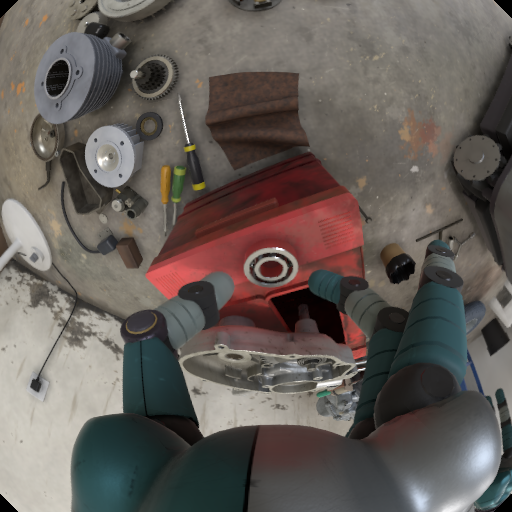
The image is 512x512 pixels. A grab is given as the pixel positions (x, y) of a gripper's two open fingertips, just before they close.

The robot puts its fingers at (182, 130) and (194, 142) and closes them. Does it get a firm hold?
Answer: No

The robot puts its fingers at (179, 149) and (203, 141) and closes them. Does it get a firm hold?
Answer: Yes

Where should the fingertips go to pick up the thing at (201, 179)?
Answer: [[177, 153], [206, 148]]

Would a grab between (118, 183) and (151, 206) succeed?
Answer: No

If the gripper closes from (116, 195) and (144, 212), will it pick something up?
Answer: Yes

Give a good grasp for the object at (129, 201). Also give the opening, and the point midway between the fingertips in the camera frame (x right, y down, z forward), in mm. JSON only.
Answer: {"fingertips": [[116, 195], [144, 212]], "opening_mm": 74, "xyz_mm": [-258, -107, 370]}

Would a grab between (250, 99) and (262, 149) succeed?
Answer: Yes

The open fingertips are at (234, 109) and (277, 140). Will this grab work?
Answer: No

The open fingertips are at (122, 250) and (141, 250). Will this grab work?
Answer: Yes

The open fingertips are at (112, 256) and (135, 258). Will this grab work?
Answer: No

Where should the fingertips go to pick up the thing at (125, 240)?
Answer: [[118, 240], [139, 244]]

